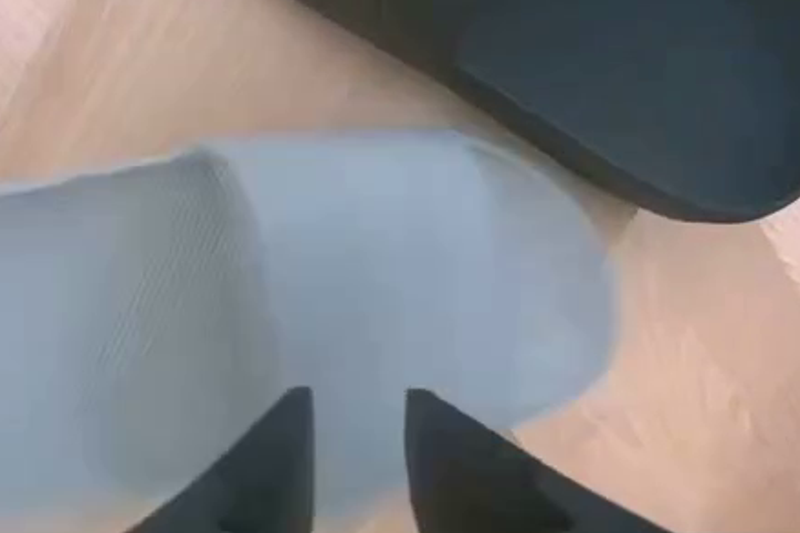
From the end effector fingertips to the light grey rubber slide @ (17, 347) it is one hundred thirty millimetres.
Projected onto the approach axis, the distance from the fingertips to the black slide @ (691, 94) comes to seventy-nine millimetres.
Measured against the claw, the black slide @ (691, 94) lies right.
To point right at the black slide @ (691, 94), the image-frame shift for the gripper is up.
